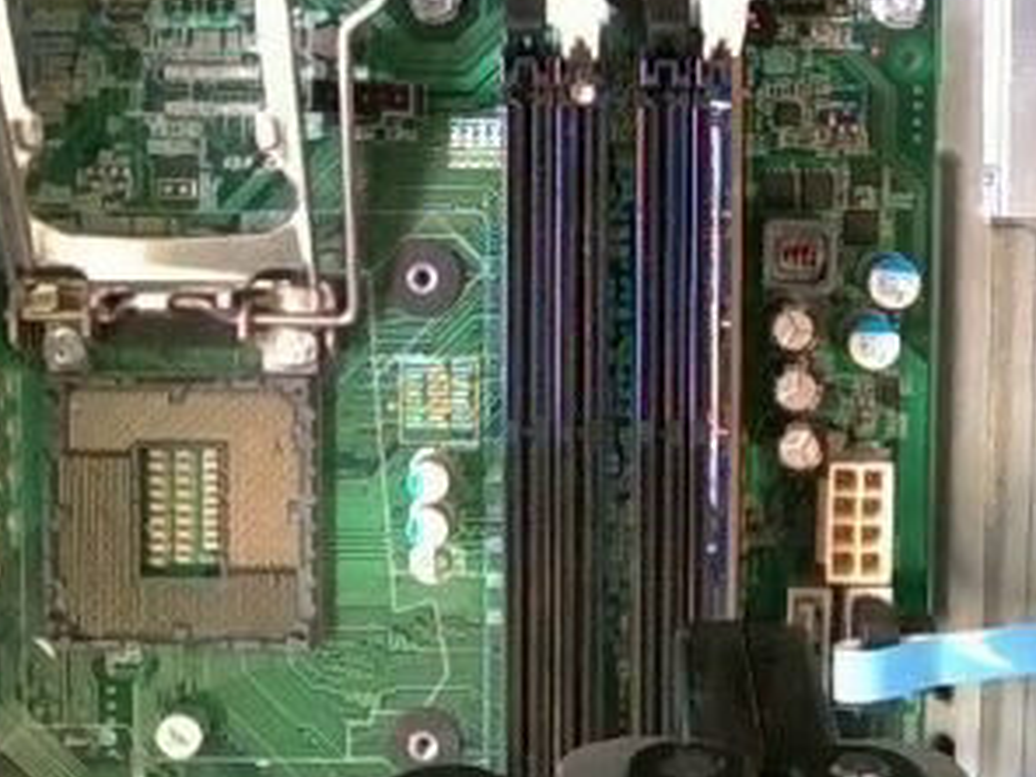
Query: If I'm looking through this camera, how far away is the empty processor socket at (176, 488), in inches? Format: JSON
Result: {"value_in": 8.5}
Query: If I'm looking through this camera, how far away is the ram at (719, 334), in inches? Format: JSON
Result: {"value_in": 8.0}
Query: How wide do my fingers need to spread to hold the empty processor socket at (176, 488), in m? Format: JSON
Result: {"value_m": 0.040}
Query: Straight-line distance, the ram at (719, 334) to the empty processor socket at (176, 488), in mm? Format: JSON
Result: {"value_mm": 89}
